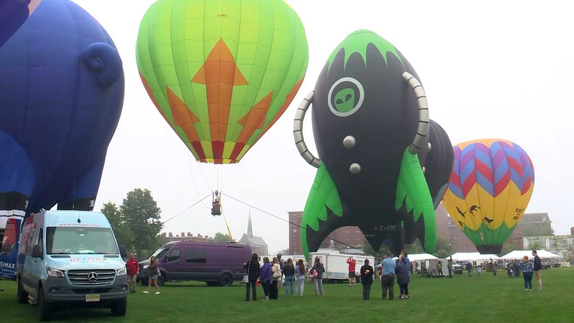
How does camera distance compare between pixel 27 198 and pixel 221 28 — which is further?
pixel 221 28

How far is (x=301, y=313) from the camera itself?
11.5m

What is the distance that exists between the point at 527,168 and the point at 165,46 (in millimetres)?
23762

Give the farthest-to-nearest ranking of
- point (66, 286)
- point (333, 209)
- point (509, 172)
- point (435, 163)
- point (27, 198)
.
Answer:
point (509, 172) > point (435, 163) > point (333, 209) > point (27, 198) > point (66, 286)

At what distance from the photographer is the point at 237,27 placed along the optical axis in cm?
2239

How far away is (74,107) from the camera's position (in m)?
16.6

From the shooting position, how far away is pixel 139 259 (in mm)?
61656

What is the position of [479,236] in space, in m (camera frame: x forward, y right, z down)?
(37.06, 12.15, 4.72)

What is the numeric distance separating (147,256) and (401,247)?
49.5 metres

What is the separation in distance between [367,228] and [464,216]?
17124mm

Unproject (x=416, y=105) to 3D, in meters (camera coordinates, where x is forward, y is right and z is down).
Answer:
(20.12, 4.45, -1.92)

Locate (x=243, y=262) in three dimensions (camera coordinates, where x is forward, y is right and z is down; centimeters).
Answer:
(2342, -175, 406)

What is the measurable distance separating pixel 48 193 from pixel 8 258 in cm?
221

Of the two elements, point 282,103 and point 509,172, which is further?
point 509,172

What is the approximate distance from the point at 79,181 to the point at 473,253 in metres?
44.9

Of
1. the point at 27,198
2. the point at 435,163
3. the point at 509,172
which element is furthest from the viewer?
the point at 509,172

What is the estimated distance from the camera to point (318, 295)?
53.2ft

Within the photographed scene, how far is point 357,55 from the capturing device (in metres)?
20.4

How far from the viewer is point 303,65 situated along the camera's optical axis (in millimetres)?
24484

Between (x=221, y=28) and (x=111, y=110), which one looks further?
(x=221, y=28)

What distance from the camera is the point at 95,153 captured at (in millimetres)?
17938

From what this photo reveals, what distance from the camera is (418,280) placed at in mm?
27484

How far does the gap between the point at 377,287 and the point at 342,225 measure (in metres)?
2.58
